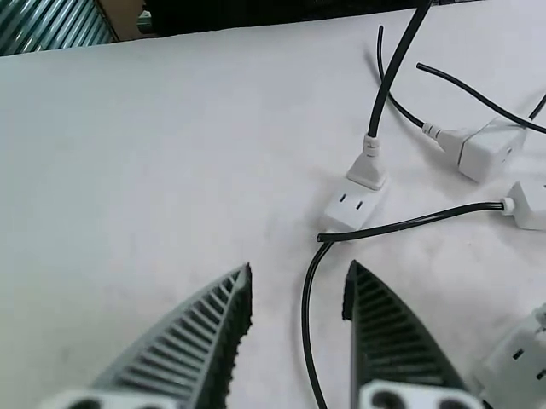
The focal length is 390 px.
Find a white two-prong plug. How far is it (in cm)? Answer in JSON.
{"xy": [361, 191], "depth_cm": 22.7}
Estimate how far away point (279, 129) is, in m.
0.266
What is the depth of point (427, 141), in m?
0.250
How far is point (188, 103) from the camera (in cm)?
28.6
